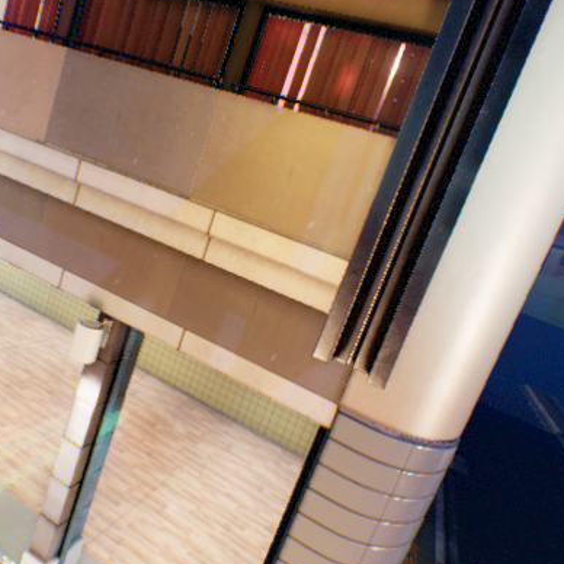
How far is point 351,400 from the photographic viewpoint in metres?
4.34

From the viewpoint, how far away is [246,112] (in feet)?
14.3

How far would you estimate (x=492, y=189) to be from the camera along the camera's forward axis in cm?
393

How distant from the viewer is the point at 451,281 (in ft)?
13.3

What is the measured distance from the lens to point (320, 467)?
176 inches

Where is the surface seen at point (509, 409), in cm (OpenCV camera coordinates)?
(1198, 676, 2583)

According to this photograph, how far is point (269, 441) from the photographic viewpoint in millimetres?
12572

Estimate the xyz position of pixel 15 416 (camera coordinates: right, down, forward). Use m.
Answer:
(-5.70, 2.86, 9.48)

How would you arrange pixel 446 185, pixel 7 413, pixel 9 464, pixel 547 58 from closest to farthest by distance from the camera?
1. pixel 446 185
2. pixel 547 58
3. pixel 9 464
4. pixel 7 413

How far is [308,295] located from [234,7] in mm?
4061

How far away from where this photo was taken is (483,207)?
395 cm

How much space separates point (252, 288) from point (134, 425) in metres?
7.77

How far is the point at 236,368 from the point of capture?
474 cm

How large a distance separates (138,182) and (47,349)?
32.8 feet

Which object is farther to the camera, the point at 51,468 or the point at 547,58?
the point at 51,468

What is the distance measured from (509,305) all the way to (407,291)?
2494 millimetres

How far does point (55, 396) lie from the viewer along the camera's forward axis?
35.3 feet

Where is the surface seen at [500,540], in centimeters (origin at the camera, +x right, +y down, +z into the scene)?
(563, 671, 1261)

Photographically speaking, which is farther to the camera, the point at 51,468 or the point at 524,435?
the point at 524,435

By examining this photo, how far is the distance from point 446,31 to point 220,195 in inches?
107

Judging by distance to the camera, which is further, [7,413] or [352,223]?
[7,413]

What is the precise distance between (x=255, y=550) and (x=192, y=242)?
21.7 ft

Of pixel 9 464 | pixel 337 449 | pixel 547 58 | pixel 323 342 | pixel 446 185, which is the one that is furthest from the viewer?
pixel 9 464
